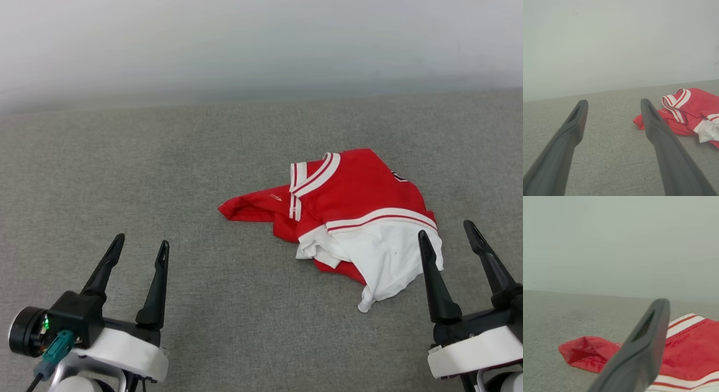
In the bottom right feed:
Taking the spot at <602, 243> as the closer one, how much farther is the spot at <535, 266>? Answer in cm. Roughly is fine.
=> 15 cm
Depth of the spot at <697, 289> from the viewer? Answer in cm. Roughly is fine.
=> 65 cm
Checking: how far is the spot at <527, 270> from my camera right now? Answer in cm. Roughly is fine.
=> 91 cm
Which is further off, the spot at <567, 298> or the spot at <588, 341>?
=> the spot at <567, 298>
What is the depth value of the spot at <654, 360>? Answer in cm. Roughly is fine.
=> 9 cm
